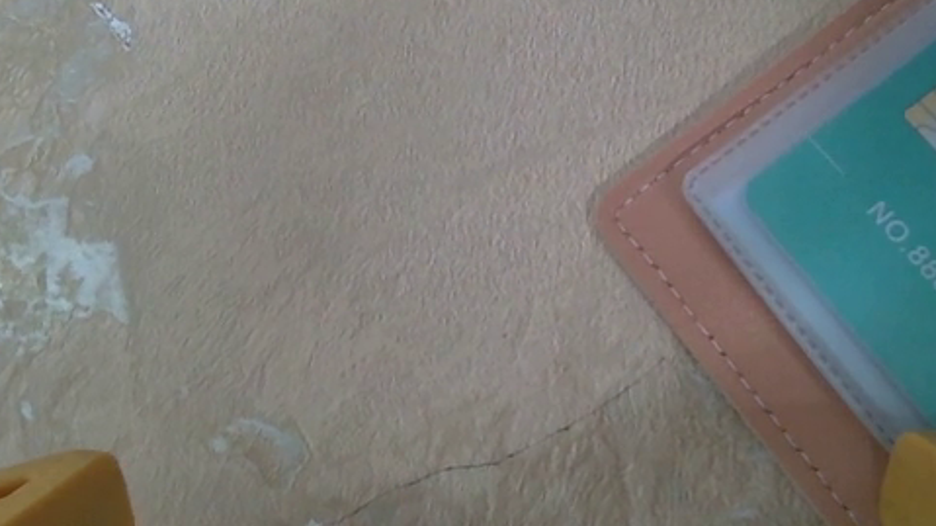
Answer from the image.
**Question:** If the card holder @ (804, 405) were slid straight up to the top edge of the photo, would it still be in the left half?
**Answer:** no

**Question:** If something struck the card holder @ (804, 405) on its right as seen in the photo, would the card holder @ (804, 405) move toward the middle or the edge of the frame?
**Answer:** the middle

